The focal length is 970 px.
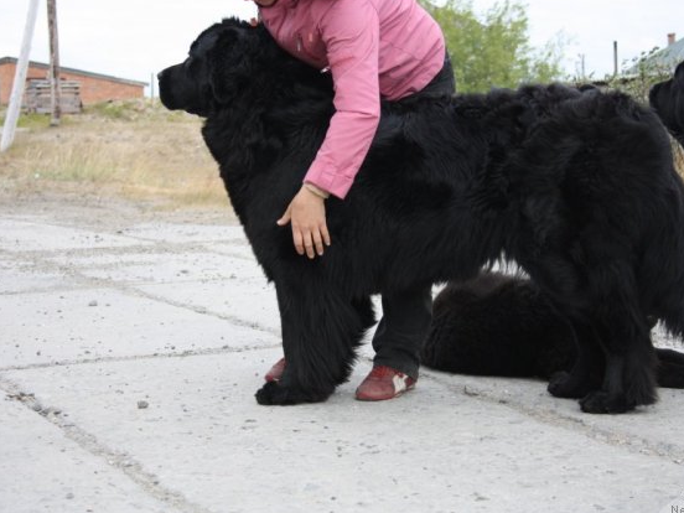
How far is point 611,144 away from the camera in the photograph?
3344 mm

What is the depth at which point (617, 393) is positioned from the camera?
3.44 m

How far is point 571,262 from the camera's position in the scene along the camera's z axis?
342 cm

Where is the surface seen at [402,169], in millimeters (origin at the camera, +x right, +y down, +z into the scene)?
(218, -317, 3527)

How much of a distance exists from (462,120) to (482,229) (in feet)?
1.34

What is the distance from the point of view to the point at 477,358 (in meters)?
4.06

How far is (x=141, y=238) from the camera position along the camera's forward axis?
29.4ft

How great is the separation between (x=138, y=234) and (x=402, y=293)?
19.0 ft

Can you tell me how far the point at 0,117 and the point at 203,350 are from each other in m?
25.9

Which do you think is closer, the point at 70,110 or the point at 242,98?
the point at 242,98

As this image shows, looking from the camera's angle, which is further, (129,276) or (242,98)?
(129,276)

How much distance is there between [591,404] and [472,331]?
75cm

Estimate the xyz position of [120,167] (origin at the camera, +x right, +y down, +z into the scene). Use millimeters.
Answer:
(-3779, -1514, 16536)

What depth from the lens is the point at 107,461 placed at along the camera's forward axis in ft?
9.53

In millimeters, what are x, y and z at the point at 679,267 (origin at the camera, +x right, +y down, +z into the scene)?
(1181, 37, 3407)

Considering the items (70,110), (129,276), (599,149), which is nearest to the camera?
(599,149)

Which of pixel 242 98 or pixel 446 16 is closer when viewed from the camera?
pixel 242 98

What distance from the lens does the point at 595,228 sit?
3.35 m

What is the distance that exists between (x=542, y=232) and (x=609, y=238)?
0.23 metres

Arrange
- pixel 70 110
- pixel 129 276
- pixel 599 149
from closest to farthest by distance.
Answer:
1. pixel 599 149
2. pixel 129 276
3. pixel 70 110

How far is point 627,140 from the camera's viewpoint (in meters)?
3.34

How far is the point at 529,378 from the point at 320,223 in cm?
122

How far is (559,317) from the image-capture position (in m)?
3.93
